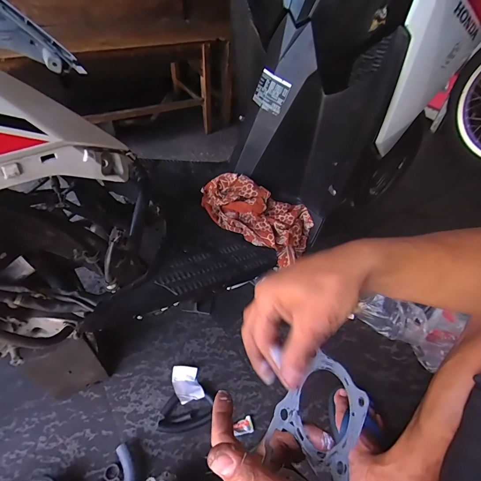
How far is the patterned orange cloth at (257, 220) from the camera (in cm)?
62.6
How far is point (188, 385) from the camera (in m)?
0.67
